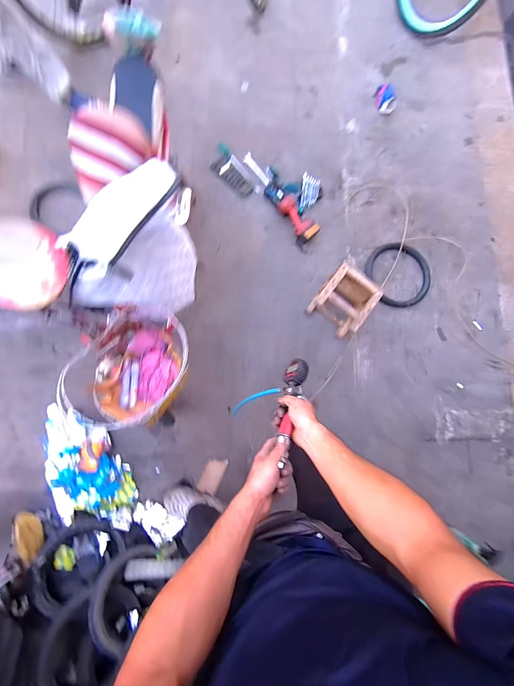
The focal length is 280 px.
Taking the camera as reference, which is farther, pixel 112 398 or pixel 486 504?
pixel 486 504

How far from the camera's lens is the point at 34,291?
1.458 feet

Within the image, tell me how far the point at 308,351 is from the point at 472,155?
1.613 metres

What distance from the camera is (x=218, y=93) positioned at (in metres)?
1.694

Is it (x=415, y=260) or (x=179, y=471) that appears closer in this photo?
(x=179, y=471)

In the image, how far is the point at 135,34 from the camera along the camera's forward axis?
3.082 ft

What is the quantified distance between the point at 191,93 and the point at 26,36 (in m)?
0.760

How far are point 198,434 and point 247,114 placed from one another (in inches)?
73.39

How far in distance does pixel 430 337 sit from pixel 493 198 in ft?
3.122

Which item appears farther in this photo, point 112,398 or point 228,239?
point 228,239

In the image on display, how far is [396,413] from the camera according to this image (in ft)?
5.031

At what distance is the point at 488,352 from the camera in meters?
1.550

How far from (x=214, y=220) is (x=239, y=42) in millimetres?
1230

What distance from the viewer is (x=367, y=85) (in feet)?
5.831

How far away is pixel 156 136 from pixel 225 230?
2.022 ft

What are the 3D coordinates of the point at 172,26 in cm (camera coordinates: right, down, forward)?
(-49.7, -186.2, 167.2)

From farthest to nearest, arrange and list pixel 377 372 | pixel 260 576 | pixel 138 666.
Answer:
pixel 377 372 → pixel 260 576 → pixel 138 666

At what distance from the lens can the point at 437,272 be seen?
65.49 inches

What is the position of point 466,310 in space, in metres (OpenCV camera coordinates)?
(1.187, -0.184, 1.605)

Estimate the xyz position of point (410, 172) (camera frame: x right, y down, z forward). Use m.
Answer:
(0.924, -1.024, 1.710)

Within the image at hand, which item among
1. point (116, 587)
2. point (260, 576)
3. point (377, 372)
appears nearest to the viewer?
point (260, 576)

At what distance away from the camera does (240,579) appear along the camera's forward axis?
479 millimetres

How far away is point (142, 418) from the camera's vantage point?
0.729 meters
